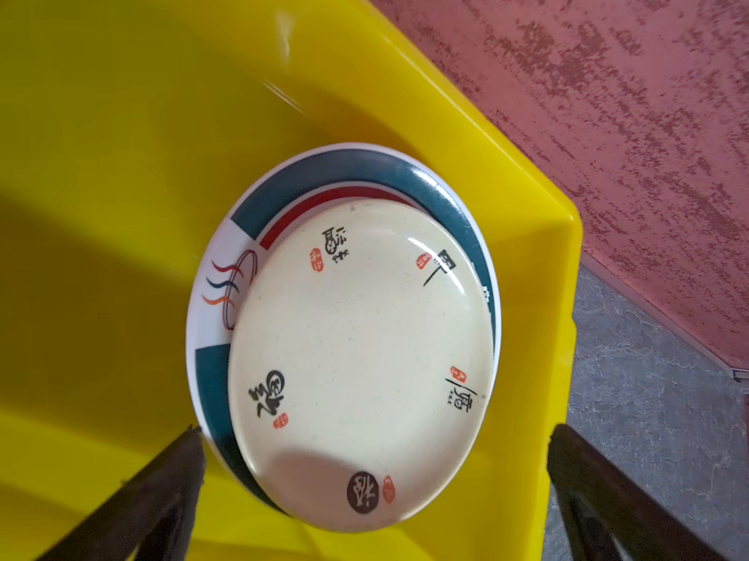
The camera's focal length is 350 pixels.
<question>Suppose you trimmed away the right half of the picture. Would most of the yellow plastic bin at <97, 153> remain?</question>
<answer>yes</answer>
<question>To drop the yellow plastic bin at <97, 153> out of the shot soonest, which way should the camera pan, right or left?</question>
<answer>right</answer>
